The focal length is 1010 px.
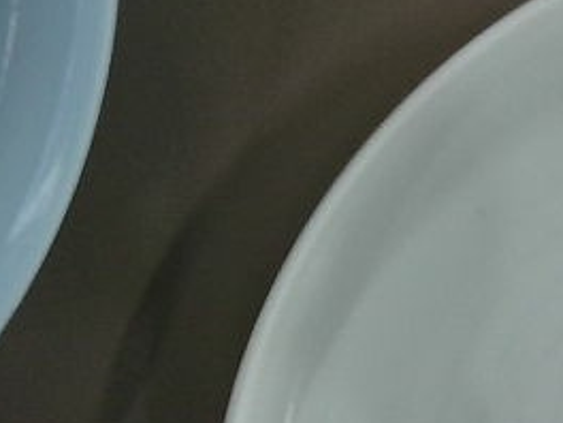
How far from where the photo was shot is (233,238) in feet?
0.517

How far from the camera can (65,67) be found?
12.9 cm

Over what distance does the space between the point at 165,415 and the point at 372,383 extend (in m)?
0.033

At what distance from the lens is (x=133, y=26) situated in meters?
0.148

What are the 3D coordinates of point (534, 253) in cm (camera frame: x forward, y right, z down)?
(16.4, 4.1, 0.7)

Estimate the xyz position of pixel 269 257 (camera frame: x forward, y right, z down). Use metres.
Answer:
(0.160, -0.002, 0.007)

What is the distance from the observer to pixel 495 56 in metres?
0.148

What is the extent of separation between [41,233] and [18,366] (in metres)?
0.032

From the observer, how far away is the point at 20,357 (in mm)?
154

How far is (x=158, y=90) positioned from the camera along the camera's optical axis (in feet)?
0.493

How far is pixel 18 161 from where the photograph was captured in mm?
132

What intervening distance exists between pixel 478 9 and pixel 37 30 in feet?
0.230

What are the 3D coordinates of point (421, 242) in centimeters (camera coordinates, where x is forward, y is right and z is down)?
(15.9, 2.2, 0.5)

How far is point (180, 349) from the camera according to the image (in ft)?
0.523

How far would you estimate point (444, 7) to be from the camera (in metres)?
0.158

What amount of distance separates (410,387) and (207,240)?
4.1cm

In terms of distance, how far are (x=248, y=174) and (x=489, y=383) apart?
0.053m
